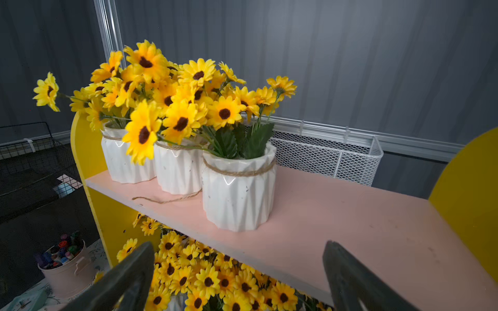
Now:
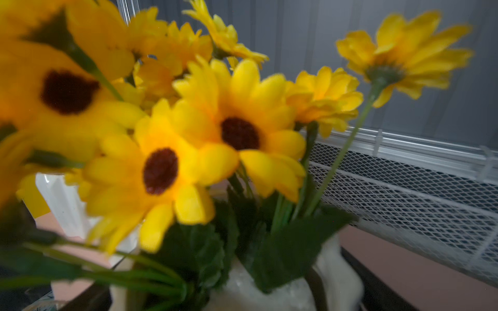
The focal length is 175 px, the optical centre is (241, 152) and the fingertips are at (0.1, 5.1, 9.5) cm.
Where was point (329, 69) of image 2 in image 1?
[266, 87]
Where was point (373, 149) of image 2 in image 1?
[300, 131]
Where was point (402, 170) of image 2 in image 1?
[313, 139]
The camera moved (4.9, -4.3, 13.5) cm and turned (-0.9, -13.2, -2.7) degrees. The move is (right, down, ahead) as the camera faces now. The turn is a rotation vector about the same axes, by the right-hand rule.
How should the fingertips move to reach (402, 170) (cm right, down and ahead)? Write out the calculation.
Same point in image 1: (313, 139)
Lens distortion: small
Corrected for the turn = (313, 139) rotated by (0.9, 13.2, 2.7) degrees = (367, 139)
Disparity in x = 367 − 402 = -35 px
Pixels from centre = 367 − 241 = 126 px
Depth = (focal length × move right − pixels from centre × move ahead) / disparity = (175 × 4.9 − 126 × 13.5) / (-35) = (857.5 − 1701) / (-35) = -843.5 / (-35) = 24.1 cm
Right of the camera ≈ 22.3 cm
Down from the camera ≈ 2.3 cm
From the fingertips = (right, down, depth) − fingertips = (22.3, 2.3, 24.1) − (0.1, 5.1, 9.5) = (22.2, -2.8, 14.6) cm
Is that point where the fingertips would close? no
